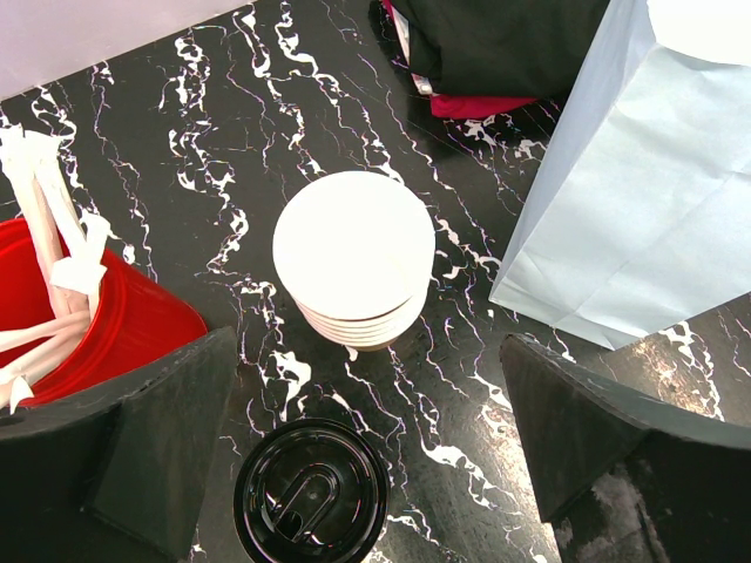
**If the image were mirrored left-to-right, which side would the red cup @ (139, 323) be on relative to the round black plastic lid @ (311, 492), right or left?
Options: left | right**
right

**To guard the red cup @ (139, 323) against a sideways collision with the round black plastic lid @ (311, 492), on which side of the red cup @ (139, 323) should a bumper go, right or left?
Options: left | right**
right

